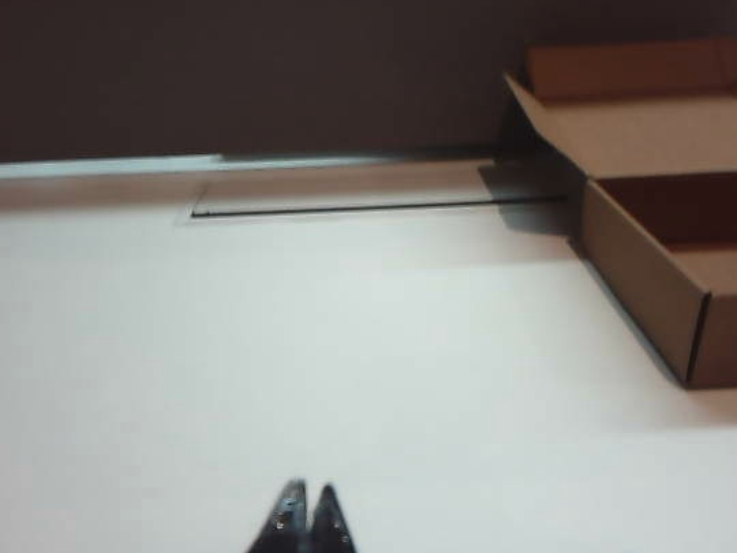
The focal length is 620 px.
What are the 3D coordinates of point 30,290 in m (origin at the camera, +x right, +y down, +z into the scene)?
(-0.274, 0.011, 0.508)

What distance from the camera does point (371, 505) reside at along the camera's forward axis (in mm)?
302

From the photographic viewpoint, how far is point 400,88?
689 mm

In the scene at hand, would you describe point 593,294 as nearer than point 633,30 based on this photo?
Yes

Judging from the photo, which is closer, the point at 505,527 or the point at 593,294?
the point at 505,527

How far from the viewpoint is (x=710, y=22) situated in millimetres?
657

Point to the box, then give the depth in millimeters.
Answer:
(688, 217), 509 millimeters

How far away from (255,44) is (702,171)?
45.3 cm

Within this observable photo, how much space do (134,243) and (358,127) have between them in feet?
0.94

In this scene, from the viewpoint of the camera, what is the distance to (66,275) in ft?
1.73

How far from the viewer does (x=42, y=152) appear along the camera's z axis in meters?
0.73

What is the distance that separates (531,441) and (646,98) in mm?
449

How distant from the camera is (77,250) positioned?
0.57 meters

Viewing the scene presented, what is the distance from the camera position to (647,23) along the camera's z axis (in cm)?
65.7

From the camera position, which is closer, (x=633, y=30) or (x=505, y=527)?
(x=505, y=527)

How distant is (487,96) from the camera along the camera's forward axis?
2.280ft

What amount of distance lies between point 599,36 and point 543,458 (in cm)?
51.5

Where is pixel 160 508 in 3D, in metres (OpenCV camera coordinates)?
(-0.101, 0.113, 0.307)
